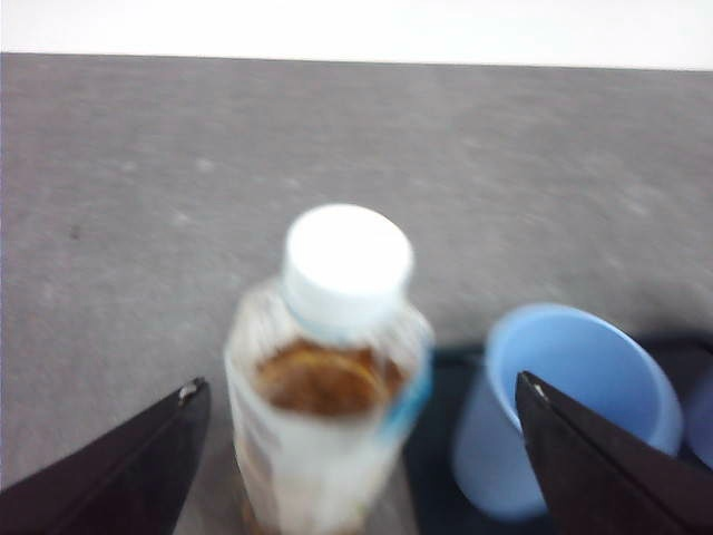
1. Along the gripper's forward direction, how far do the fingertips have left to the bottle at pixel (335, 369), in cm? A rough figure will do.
1
